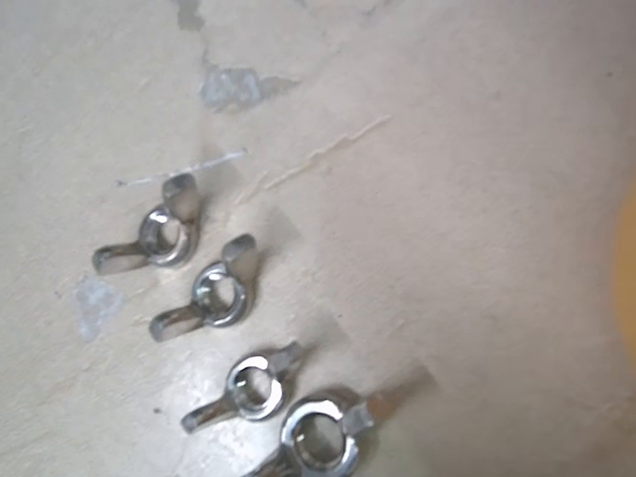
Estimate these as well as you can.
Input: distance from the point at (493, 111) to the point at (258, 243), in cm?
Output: 6.7 cm
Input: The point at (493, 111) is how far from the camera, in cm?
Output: 12.6 cm
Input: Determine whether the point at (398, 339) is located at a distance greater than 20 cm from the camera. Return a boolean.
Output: false
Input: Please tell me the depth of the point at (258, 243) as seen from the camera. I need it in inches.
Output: 5.3 in
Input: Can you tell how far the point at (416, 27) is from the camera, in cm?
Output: 13.4 cm
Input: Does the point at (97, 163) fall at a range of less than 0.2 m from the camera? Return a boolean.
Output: true
